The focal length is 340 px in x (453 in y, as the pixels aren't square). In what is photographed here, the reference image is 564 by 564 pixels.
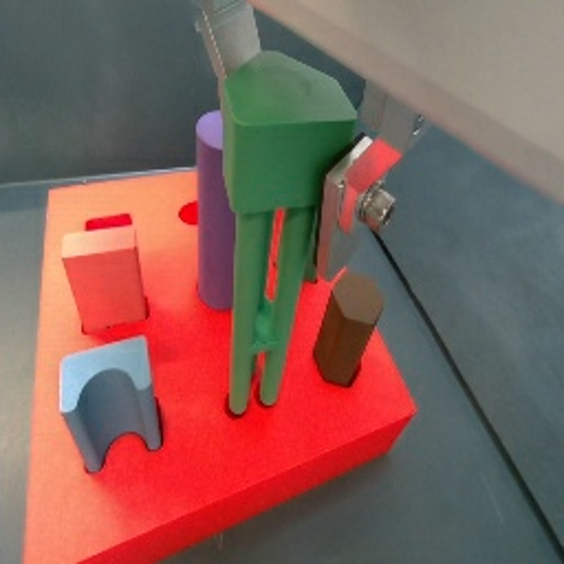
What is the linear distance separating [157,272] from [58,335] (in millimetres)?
73

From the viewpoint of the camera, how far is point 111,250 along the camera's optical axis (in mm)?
198

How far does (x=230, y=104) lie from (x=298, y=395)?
152 mm

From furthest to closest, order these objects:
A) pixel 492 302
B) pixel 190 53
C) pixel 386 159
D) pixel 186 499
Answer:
pixel 190 53 > pixel 492 302 > pixel 186 499 > pixel 386 159

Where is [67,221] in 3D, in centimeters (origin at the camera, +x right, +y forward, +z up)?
(-16.8, 27.6, 3.7)

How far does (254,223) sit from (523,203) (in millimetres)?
293

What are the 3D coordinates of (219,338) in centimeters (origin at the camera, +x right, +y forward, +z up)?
(-3.9, 24.0, -2.9)

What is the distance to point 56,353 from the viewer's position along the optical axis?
214mm

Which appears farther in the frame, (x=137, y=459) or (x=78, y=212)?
(x=78, y=212)

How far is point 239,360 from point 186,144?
29.1cm

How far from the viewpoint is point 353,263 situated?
377 mm

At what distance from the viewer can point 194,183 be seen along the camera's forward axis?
327 mm

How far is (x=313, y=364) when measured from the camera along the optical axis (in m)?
0.240

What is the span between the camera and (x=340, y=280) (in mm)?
214

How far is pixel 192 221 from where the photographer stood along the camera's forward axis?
1.056 ft

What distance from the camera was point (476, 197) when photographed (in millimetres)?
338

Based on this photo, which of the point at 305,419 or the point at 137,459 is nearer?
the point at 137,459

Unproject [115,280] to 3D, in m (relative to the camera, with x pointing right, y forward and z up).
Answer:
(-0.098, 0.211, 0.000)

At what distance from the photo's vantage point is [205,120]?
0.635ft

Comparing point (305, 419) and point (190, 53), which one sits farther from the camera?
point (190, 53)

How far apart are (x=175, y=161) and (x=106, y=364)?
0.293m

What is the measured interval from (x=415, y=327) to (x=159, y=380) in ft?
0.811

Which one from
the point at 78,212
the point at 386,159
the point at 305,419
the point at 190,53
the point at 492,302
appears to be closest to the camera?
the point at 386,159
